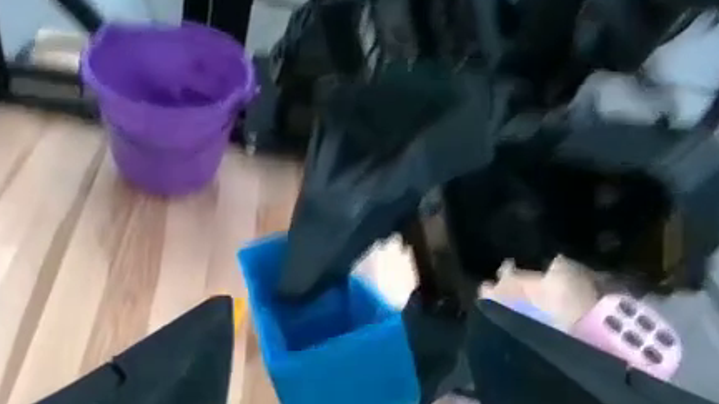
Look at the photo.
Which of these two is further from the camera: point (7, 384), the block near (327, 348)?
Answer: point (7, 384)
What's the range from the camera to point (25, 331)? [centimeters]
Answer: 42.0
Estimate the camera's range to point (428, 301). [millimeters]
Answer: 228
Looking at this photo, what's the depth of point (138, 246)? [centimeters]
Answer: 51.6
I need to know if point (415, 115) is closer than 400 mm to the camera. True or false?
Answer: true
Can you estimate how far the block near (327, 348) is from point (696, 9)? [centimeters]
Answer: 18.8
